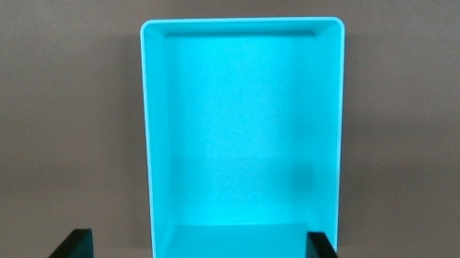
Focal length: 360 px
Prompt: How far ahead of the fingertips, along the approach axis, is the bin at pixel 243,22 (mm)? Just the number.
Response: 280

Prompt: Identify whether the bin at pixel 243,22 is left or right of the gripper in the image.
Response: right

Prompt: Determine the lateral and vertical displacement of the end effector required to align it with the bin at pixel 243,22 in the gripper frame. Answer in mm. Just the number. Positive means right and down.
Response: 33, -128

